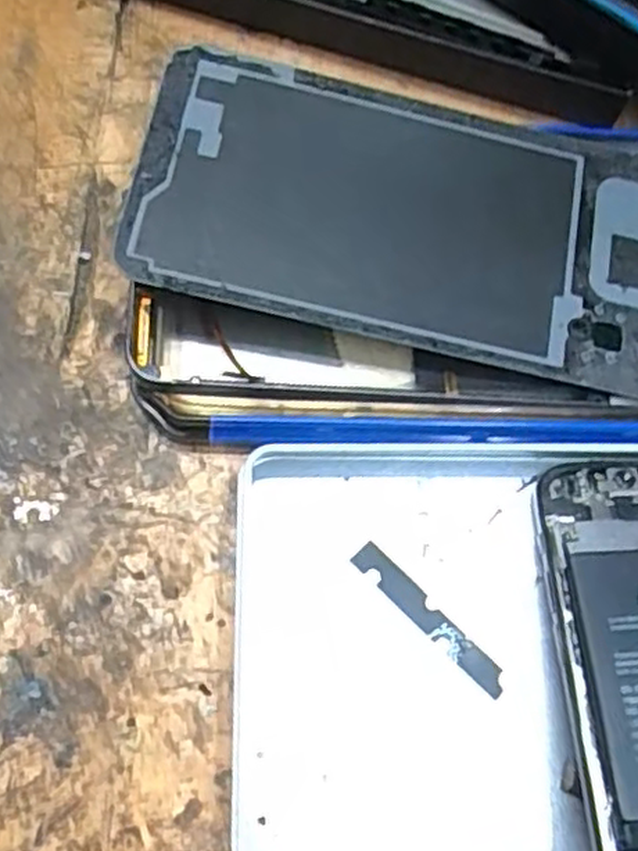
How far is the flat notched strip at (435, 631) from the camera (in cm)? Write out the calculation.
Opposite edges: (358, 549), (502, 688)
Physical span ≈ 5.0 cm
Span in pixels = sqrt((502 - 358)^2 + (688 - 549)^2) = 200 px
Focal length ≈ 830 px
Distance = focal length * physical span / span in pixels = 830 * 5.0 / 200 = 20.8 cm
